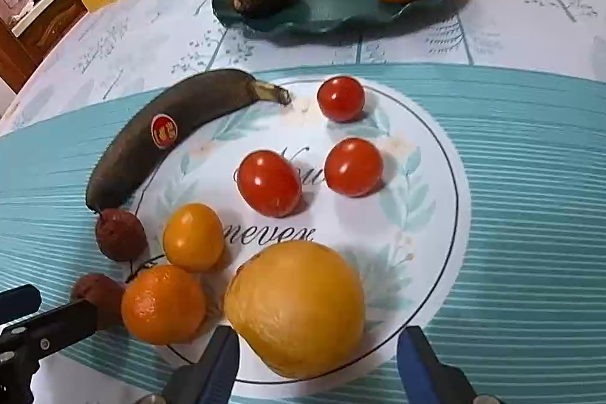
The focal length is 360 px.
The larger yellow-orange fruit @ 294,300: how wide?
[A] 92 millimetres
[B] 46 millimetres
B

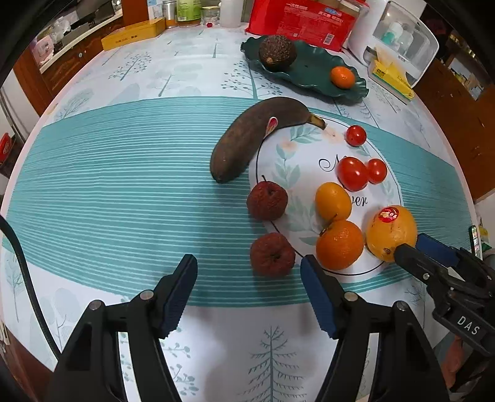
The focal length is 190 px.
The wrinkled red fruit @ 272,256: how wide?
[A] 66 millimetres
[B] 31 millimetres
B

